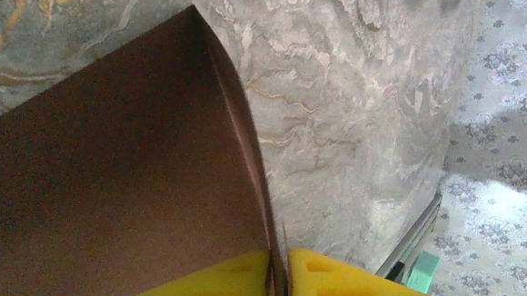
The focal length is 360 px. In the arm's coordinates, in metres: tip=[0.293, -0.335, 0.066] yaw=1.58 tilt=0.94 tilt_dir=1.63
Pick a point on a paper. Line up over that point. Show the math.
Paper: at (114, 189)
Spot straight below the gripper: (162, 205)
Error right in the image ≈ -0.015 m
Error up in the image ≈ 0.013 m
Image right, in the arm's axes = (cos(yaw), sin(yaw)) = (cos(1.58), sin(1.58)) = (-0.009, 1.000)
Image up, in the arm's axes = (-sin(yaw), cos(yaw)) = (-1.000, -0.009)
Move = error right * image right + error up * image up = -0.015 * (-0.009, 1.000) + 0.013 * (-1.000, -0.009) = (-0.013, -0.015) m
Goal = tip + move = (0.293, -0.335) + (-0.013, -0.015) = (0.280, -0.350) m
Length of the move = sqrt((-0.013)^2 + (-0.015)^2) = 0.01985 m
Lined up before moving (within 0.02 m)? 0.01985 < 0.02, so yes
